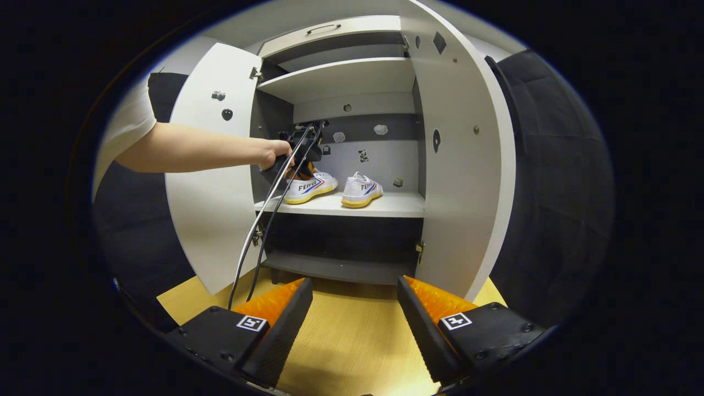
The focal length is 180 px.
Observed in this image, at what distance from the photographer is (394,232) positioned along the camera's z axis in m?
0.652

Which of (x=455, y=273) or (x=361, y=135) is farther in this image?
(x=361, y=135)

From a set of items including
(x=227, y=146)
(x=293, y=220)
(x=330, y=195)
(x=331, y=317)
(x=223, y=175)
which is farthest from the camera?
(x=293, y=220)

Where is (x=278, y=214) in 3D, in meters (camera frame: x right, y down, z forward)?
(-0.270, 0.046, 0.596)

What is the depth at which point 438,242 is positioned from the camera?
0.790 ft

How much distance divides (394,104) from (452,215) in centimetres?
56.4

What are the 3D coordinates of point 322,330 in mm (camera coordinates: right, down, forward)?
(-81, 374, 334)

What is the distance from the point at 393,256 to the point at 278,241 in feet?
1.340

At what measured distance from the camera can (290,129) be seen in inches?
25.13

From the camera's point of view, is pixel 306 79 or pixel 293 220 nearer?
pixel 306 79

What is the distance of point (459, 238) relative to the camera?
0.161 metres

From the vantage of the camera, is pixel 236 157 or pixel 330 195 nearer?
pixel 236 157

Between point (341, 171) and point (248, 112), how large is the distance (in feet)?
1.376

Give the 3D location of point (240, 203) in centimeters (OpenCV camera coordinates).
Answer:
(-30.8, 0.1, 41.0)

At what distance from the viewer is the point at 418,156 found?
564 mm

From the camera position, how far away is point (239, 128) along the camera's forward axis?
37.1cm

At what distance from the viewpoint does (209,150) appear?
194mm

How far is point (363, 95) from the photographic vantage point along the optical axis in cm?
56.2

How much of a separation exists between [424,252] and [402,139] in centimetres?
45.2

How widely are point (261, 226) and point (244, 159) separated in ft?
0.987

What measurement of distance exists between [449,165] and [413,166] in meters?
0.417

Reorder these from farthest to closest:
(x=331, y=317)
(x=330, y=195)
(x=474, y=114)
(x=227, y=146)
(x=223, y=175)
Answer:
(x=330, y=195) → (x=331, y=317) → (x=223, y=175) → (x=227, y=146) → (x=474, y=114)

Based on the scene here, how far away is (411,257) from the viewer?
49.2cm
